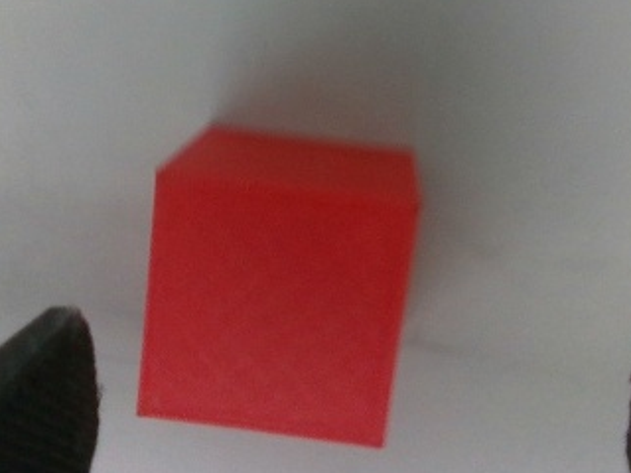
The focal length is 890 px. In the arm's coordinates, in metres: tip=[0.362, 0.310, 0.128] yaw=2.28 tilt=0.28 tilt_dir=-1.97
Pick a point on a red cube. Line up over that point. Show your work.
Red cube: at (279, 276)
Going straight down, the gripper lands at: (381, 285)
Offset right in the image ≈ -0.019 m
Offset up in the image ≈ 0.001 m
Image right, in the arm's axes = (cos(yaw), sin(yaw)) = (cos(2.28), sin(2.28)) = (-0.651, 0.759)
Image up, in the arm's axes = (-sin(yaw), cos(yaw)) = (-0.759, -0.651)
Move = offset right × image right + offset up × image up = -0.019 × (-0.651, 0.759) + 0.001 × (-0.759, -0.651) = (0.012, -0.015) m
New position = tip + move = (0.362, 0.310) + (0.012, -0.015) = (0.374, 0.295) m
Distance to move = √(0.012² + (-0.015)²) = 0.019 m
Lined up before moving (within 0.02 m)? 0.019 < 0.02, so yes
